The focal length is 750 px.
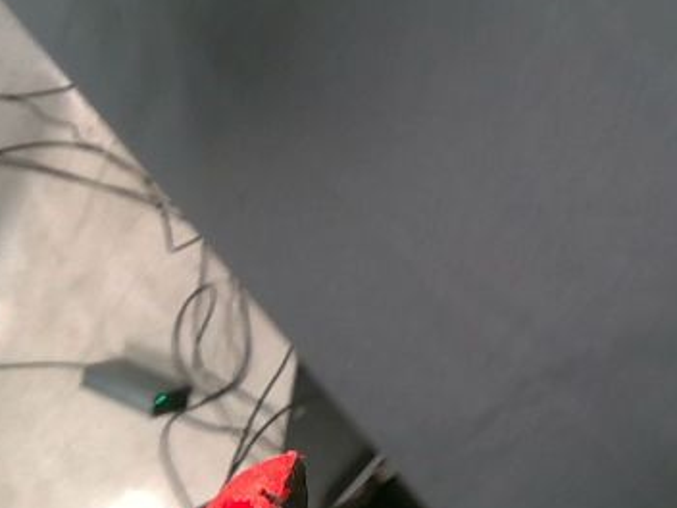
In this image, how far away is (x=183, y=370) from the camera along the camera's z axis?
1648 mm

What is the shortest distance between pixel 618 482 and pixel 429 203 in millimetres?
115

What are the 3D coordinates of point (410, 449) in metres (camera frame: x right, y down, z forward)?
(0.026, 0.072, 0.268)

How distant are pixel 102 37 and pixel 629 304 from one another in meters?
0.265

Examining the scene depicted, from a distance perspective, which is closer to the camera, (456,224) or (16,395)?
(456,224)

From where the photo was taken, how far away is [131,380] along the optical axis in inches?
64.93

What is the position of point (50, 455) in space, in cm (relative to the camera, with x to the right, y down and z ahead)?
(-70.4, 50.0, 191.7)

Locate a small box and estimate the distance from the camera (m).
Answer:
(129, 385), 1.618 m

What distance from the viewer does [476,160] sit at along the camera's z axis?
25.3 cm

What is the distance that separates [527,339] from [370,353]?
63 millimetres

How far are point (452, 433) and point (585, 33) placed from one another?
142 millimetres

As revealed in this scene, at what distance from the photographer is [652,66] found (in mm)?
217

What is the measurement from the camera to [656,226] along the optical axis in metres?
0.218

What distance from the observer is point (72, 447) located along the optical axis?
1867 mm

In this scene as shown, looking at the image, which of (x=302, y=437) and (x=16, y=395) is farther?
(x=16, y=395)

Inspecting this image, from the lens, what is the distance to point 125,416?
175.3cm

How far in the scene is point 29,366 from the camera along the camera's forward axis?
195.4cm

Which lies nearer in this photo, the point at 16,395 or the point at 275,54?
the point at 275,54
